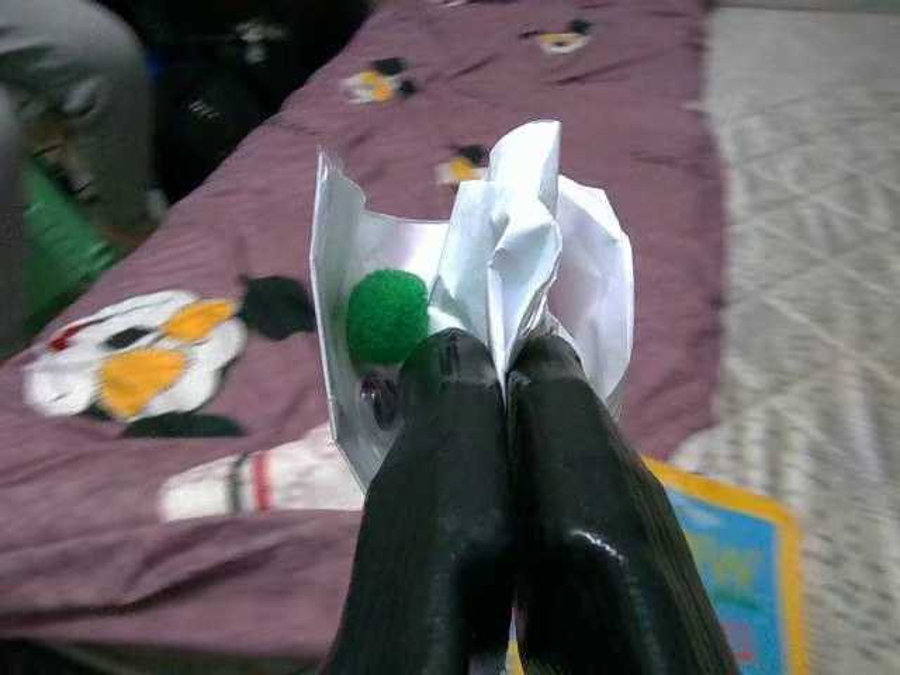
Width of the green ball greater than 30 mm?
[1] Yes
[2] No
[2]
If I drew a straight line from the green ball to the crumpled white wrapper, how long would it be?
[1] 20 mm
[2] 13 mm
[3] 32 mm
[3]
